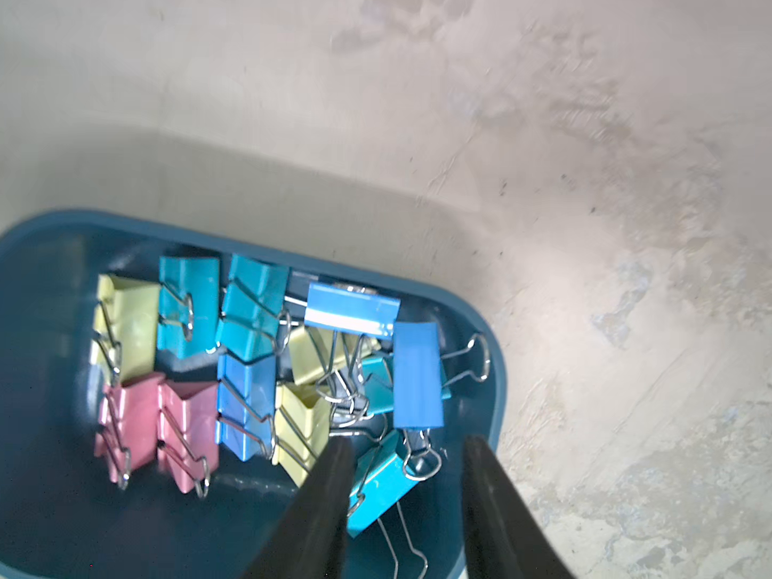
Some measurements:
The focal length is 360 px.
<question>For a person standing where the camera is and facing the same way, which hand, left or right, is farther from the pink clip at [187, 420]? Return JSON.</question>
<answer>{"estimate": "right"}</answer>
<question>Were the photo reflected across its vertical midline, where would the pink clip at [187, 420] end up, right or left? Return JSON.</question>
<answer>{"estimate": "right"}</answer>
